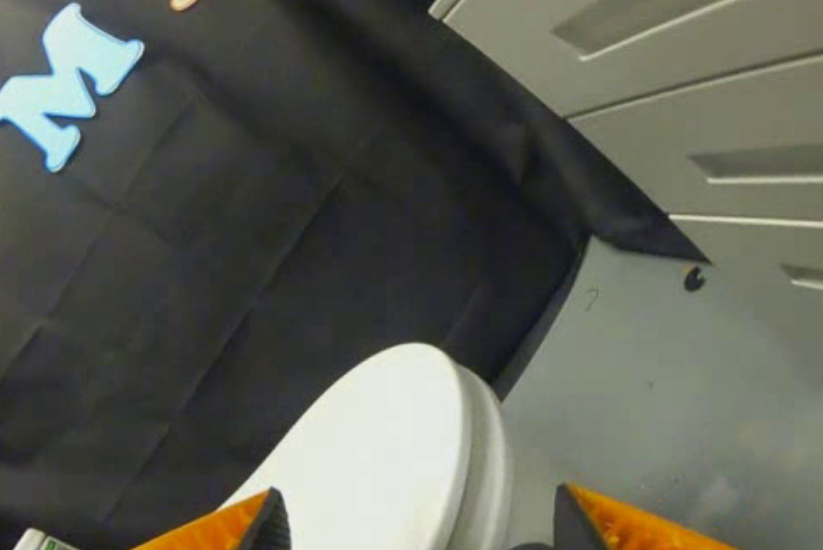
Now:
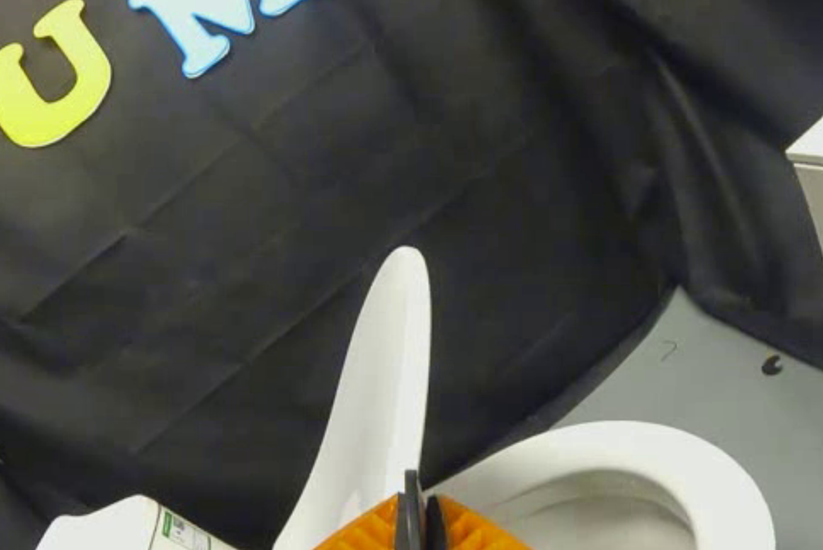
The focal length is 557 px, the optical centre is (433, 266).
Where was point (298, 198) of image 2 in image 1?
[174, 251]
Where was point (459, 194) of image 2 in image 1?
[322, 209]
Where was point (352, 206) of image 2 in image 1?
[226, 248]
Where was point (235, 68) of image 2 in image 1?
[89, 152]
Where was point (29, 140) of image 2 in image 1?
out of view
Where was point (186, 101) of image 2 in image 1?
[57, 194]
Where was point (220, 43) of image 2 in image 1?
[71, 132]
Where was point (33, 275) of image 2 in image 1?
out of view
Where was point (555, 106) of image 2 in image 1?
[396, 97]
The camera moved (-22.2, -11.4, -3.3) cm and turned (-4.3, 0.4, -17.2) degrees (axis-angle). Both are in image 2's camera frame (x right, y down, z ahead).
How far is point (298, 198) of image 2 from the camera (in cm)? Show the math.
In image 1: (174, 251)
Lens distortion: too large to triangulate
Estimated depth ≈ 107.1 cm
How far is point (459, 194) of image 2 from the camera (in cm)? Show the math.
In image 1: (322, 209)
Lens distortion: too large to triangulate
Estimated depth ≈ 114.8 cm
